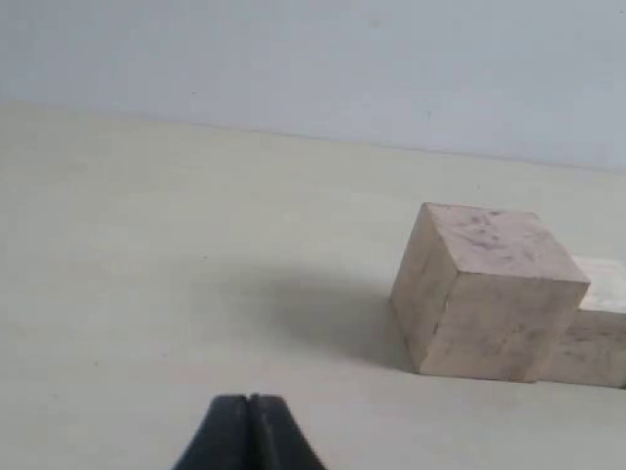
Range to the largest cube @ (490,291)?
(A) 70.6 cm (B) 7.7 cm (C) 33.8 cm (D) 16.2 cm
C
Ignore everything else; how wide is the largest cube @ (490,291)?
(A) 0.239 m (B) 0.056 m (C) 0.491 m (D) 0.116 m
D
